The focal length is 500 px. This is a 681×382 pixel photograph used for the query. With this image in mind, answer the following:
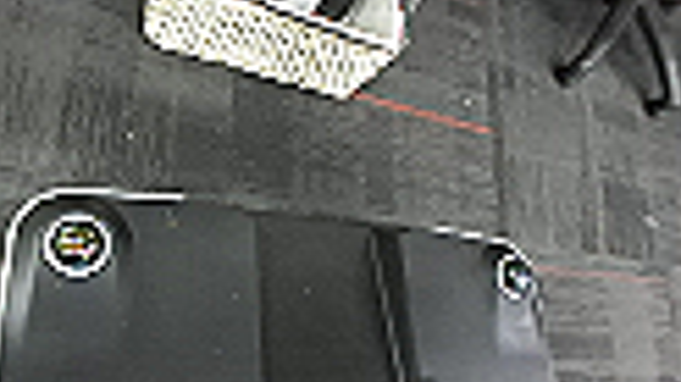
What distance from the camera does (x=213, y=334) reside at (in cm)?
45.9

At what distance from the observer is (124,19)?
782mm

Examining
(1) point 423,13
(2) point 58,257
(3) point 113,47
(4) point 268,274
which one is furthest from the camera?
(1) point 423,13

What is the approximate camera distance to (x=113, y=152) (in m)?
0.719

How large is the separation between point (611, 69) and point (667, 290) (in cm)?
63.8

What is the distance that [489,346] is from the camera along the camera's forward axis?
2.074 feet

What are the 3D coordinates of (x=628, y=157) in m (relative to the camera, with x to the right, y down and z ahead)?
(0.789, -0.088, 1.458)

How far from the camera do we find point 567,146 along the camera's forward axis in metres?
1.325

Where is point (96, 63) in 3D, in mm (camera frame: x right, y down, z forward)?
(-371, -194, 739)

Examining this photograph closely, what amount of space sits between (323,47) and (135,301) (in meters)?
0.528

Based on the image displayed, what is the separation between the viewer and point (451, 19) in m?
1.210

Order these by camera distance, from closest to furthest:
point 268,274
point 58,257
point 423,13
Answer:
point 58,257, point 268,274, point 423,13

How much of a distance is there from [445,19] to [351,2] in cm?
34.9

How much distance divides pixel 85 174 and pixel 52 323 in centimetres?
35.4

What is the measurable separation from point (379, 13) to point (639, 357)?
1.053 m

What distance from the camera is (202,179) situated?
0.785m

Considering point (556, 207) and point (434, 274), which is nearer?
point (434, 274)

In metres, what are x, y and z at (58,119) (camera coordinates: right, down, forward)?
(-0.407, -0.105, 0.688)

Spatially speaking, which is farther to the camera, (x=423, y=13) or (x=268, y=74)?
(x=423, y=13)

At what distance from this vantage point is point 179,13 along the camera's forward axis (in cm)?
72.5

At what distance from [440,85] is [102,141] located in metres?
0.724

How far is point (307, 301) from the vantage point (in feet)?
1.818

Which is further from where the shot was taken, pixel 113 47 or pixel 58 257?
pixel 113 47
